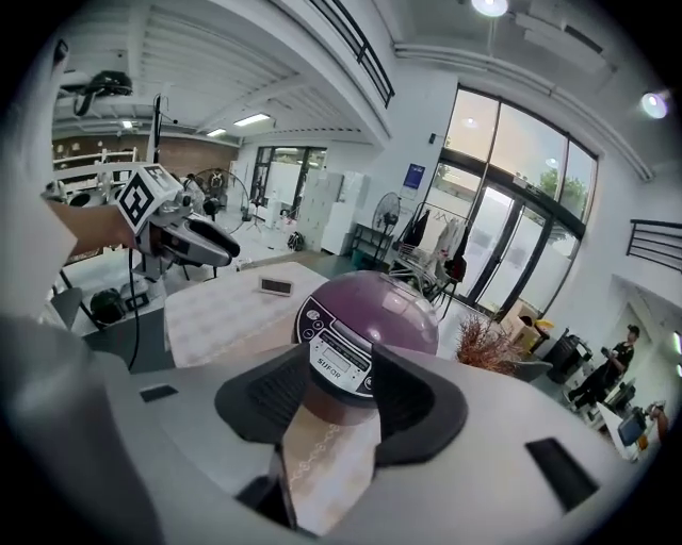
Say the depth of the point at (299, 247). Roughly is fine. 3.7 metres.
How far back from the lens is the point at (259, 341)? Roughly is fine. 0.4 metres.
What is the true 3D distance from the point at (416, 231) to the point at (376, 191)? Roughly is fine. 1.1 metres.
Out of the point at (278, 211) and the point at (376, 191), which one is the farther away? The point at (278, 211).
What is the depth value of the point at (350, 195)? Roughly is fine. 3.0 metres.
